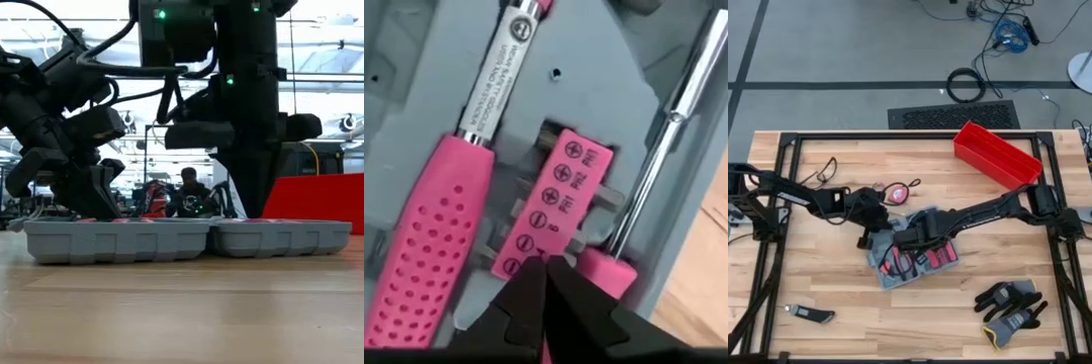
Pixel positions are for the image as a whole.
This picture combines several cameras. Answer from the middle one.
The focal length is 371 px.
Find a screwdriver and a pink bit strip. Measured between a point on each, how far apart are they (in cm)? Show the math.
Screwdriver: at (666, 142), depth ≈ 11.4 cm
Pink bit strip: at (558, 199), depth ≈ 10.6 cm
Offset in the image plane ≈ 3.9 cm
Depth offset = 11.4 - 10.6 = 0.8 cm
Straight-line distance = √(offset in the image plane² + depth offset²) = √(3.9² + 0.8²) = 4.0 cm
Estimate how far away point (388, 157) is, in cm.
10.3
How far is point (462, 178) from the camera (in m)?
0.102
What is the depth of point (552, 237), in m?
0.106
